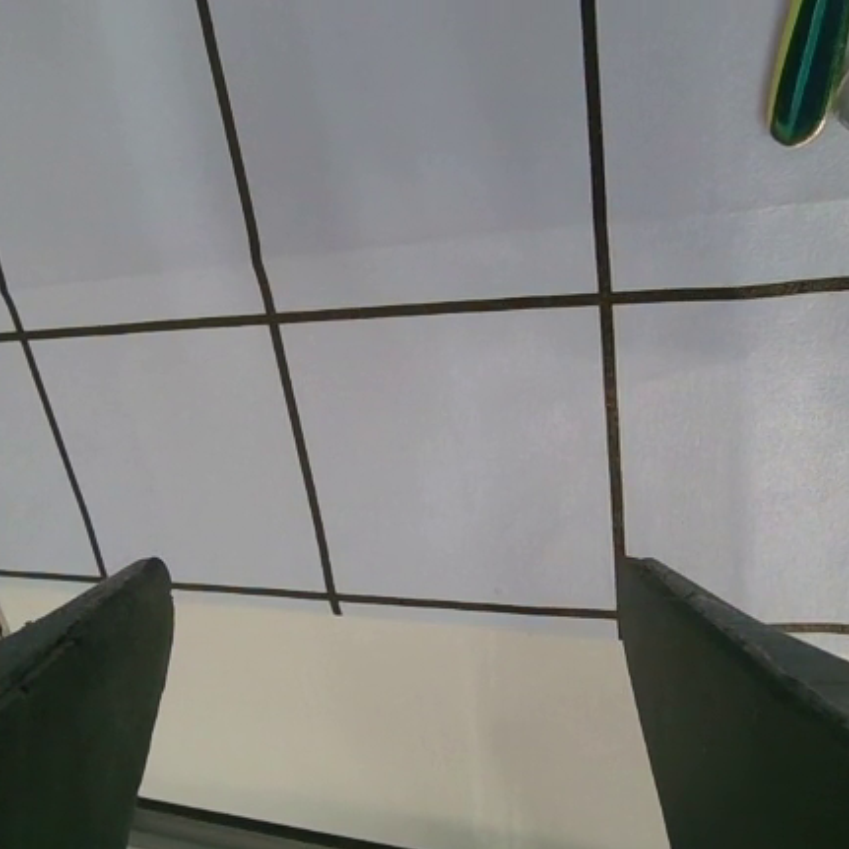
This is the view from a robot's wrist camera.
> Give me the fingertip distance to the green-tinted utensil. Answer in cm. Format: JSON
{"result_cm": 11.4}
